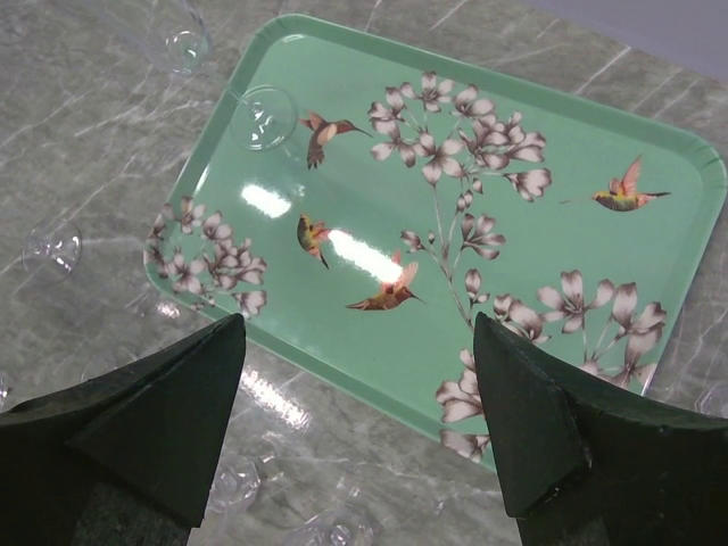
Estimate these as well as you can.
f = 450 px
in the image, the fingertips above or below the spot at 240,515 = above
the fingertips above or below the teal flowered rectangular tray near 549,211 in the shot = below
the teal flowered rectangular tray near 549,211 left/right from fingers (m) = right by 0.153
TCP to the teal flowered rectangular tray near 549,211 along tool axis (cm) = 20.0
